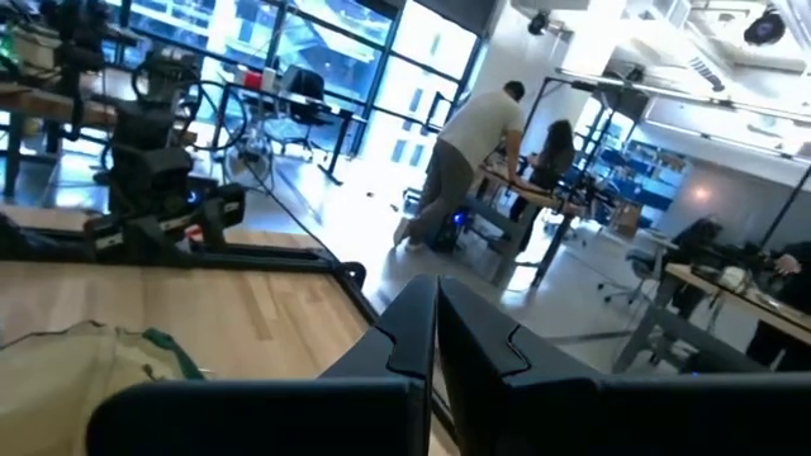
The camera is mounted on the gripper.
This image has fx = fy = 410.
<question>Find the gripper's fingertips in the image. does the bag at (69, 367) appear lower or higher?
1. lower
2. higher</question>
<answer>1.</answer>
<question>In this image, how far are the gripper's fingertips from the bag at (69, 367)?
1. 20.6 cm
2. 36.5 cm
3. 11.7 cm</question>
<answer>2.</answer>
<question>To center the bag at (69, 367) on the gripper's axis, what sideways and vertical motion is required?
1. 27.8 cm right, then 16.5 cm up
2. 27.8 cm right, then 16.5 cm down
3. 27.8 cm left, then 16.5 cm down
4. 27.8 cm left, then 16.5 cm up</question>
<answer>3.</answer>
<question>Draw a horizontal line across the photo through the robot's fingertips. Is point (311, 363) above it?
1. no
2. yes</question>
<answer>1.</answer>
